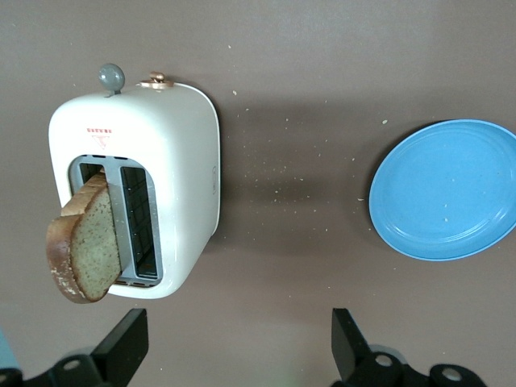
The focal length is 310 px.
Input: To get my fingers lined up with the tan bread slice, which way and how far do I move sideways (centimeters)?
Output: 14.4 cm left
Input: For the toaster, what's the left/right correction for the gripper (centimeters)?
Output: 8.7 cm left
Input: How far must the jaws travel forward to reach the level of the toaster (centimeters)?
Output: approximately 11.9 cm
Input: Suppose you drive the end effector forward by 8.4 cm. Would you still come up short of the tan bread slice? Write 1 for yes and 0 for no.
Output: 1
